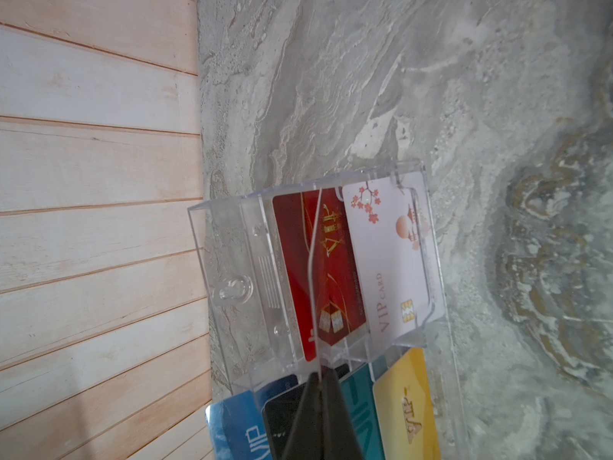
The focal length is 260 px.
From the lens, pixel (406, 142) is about 15.9 cm away.
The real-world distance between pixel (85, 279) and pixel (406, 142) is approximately 35.5 cm.
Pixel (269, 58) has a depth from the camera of 22.2 cm.
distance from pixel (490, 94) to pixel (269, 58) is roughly 17.1 cm
